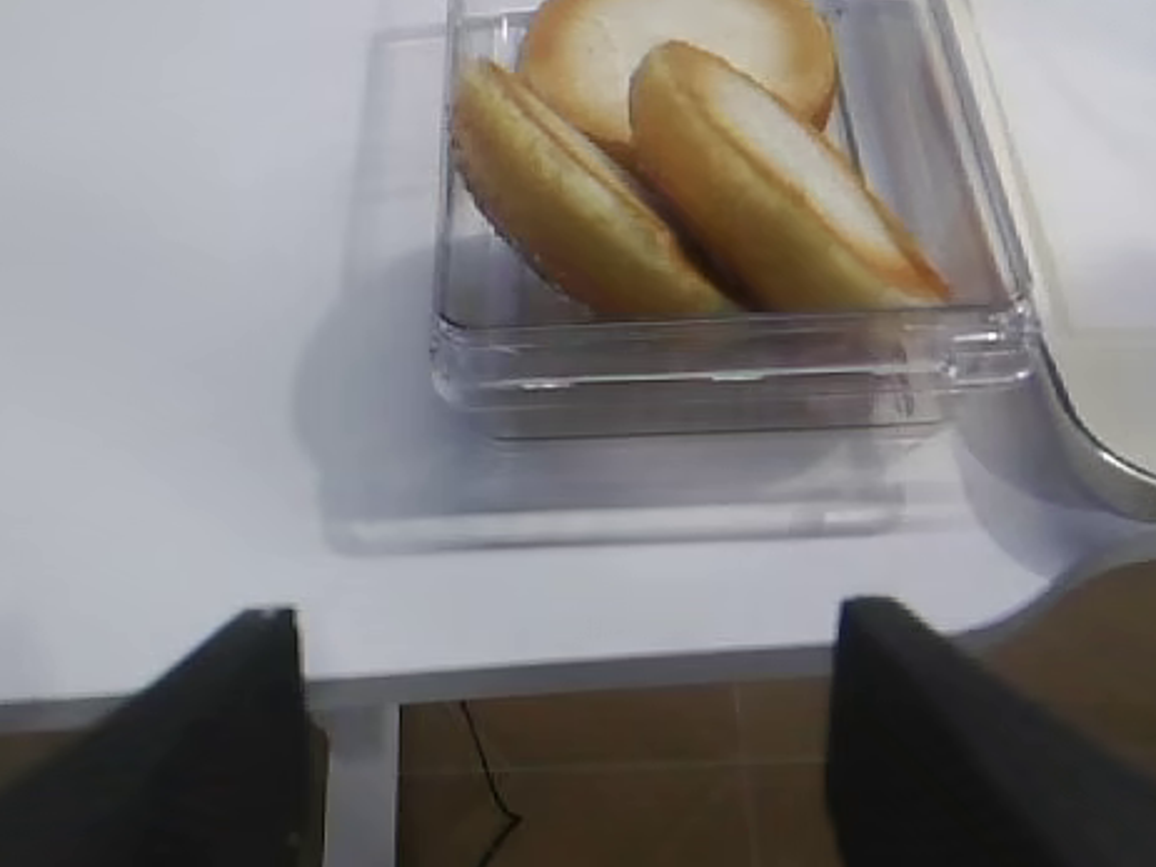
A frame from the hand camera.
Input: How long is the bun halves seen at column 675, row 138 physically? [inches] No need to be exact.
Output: about 3 inches
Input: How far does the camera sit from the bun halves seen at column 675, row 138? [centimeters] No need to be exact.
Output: about 29 centimeters
